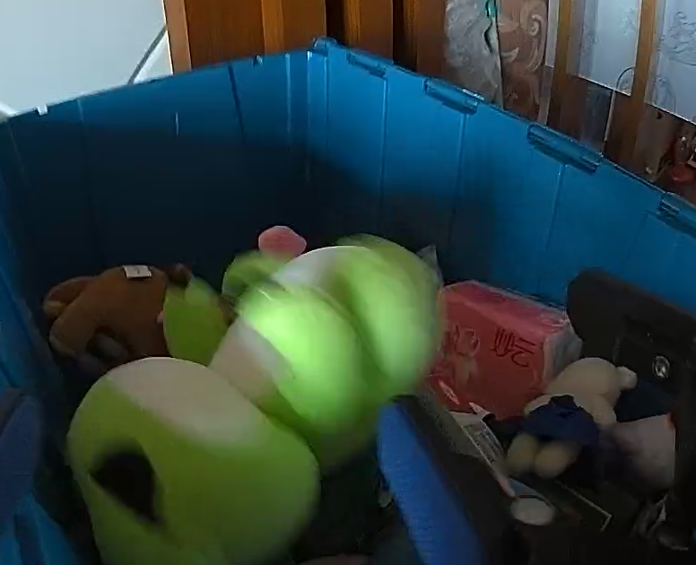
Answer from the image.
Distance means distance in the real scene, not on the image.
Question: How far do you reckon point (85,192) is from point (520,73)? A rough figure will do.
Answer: 90cm

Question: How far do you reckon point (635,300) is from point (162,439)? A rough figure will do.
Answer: 17cm

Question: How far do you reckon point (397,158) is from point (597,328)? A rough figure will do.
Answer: 41cm

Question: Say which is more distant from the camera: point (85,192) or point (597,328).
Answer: point (85,192)

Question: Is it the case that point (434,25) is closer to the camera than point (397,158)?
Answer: no

